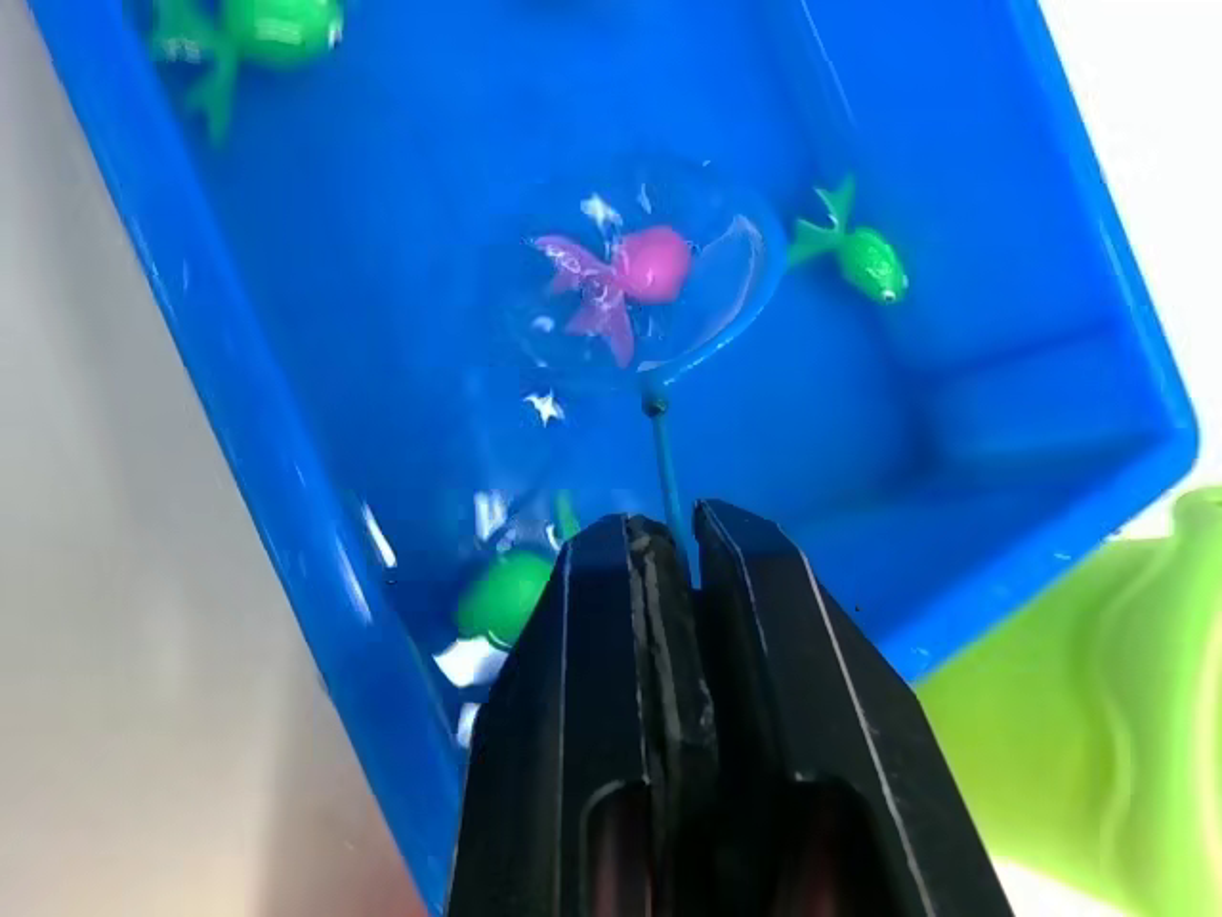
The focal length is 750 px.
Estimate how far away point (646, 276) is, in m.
0.175
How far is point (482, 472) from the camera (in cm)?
16.8
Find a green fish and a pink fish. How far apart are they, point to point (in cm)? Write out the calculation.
Green fish: pixel (867, 258), depth ≈ 20.7 cm
Pink fish: pixel (652, 258), depth ≈ 17.6 cm
Difference in the image plane ≈ 6.2 cm
Depth difference = 20.7 - 17.6 = 3.1 cm
Distance = √(difference in the image plane² + depth difference²) = √(6.2² + 3.1²) = 6.9 cm
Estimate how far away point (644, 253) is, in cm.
17.6
